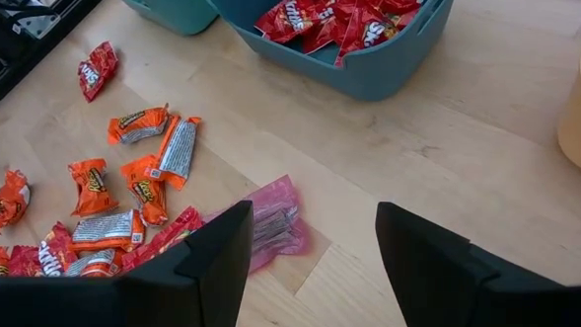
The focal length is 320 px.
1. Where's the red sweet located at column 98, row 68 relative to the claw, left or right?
Left
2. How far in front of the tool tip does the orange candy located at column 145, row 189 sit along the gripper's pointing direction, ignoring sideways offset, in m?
About 0.172 metres
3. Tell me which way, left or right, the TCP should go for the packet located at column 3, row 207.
Left
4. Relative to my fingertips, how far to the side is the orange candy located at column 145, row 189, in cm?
Left 14.3 centimetres
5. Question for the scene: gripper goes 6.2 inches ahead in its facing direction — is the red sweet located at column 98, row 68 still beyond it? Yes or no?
Yes
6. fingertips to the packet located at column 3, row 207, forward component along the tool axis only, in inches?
About 8.4 inches
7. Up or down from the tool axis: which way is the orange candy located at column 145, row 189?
Down
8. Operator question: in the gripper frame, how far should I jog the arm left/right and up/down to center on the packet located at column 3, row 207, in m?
Left 0.329 metres; down 0.123 metres
